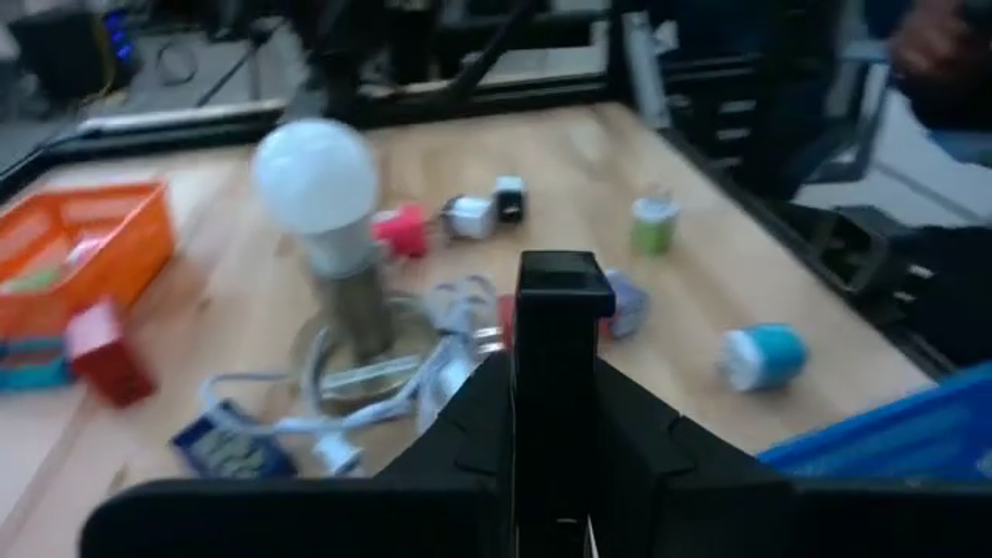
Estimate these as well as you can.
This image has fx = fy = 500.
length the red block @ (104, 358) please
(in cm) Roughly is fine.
It measures roughly 7 centimetres.
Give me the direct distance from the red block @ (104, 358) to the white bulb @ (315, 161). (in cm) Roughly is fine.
approx 18 centimetres
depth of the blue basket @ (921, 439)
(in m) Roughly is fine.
The camera is 0.21 metres from the blue basket @ (921, 439).
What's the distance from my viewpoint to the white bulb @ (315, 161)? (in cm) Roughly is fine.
Maybe 23 centimetres.
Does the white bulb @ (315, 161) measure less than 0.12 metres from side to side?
Yes.
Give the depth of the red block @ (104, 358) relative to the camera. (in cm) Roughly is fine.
Approximately 28 centimetres.
